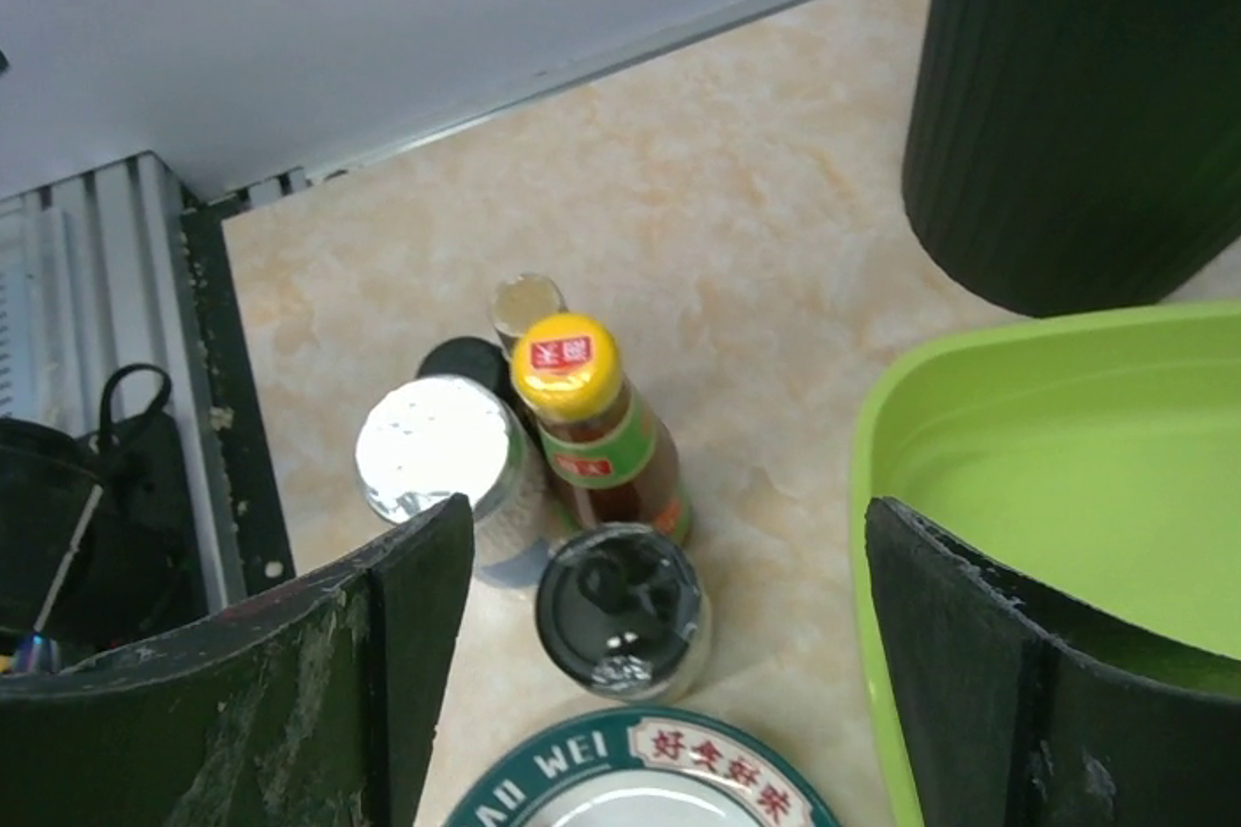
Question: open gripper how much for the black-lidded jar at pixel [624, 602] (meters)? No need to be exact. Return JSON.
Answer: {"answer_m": 0.06}

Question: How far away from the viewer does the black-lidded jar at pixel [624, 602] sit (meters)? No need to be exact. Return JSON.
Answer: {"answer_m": 0.27}

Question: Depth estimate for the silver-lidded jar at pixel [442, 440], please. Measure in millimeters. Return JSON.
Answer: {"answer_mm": 265}

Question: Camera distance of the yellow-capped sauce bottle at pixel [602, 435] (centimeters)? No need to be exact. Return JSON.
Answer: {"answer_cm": 25}

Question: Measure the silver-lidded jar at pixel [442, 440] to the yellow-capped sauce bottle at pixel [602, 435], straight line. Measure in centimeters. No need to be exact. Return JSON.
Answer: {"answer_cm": 6}

